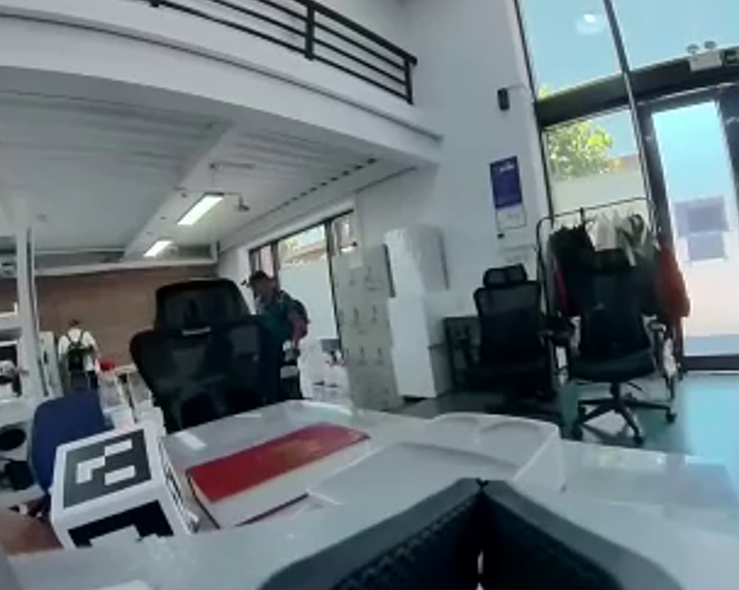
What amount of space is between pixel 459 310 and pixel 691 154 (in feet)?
8.405

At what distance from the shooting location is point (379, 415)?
0.873m

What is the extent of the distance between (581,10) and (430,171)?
7.333 ft

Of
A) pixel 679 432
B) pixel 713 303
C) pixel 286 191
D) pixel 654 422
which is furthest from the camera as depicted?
pixel 286 191

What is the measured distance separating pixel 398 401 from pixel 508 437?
3.366 metres

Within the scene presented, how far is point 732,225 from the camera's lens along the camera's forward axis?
6.391 ft

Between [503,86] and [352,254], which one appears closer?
[503,86]

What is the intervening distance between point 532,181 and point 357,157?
2045mm

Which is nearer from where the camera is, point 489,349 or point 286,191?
point 489,349

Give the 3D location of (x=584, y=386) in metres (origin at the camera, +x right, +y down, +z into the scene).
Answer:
(1.738, 0.779, 2.634)

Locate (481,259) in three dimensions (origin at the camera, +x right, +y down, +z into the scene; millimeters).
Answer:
(1025, -338, 3313)

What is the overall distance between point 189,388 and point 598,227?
270.4 cm

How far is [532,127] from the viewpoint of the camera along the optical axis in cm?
295.7

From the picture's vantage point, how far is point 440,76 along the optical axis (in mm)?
3562

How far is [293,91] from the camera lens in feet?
8.536

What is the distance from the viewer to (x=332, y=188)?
4754 mm

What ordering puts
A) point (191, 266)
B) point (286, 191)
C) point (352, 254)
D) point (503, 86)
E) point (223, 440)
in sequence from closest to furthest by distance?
1. point (223, 440)
2. point (503, 86)
3. point (352, 254)
4. point (286, 191)
5. point (191, 266)

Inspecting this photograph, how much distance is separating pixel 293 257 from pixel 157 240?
6.878 feet

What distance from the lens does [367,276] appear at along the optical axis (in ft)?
12.870

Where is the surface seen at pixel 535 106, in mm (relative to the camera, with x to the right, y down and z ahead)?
(1459, -1829, 3016)

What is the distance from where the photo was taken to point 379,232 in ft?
14.197

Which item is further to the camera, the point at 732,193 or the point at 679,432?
the point at 732,193

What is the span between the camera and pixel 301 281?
5.650 m
